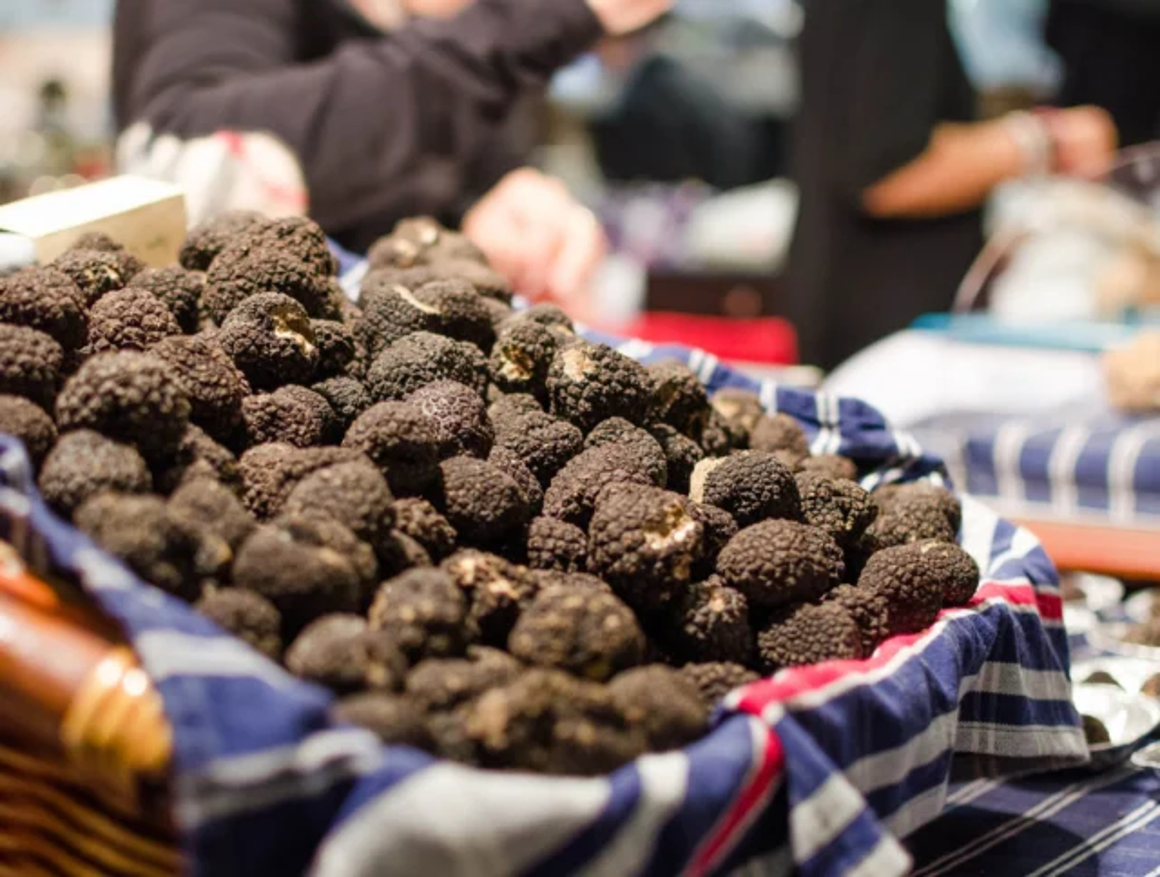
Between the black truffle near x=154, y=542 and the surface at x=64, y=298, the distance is 10.1 centimetres.
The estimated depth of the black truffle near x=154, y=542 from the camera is 49.9 centimetres.
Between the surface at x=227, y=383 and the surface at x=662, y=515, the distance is 14.1 centimetres.
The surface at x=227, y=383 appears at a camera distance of 55.4 centimetres.
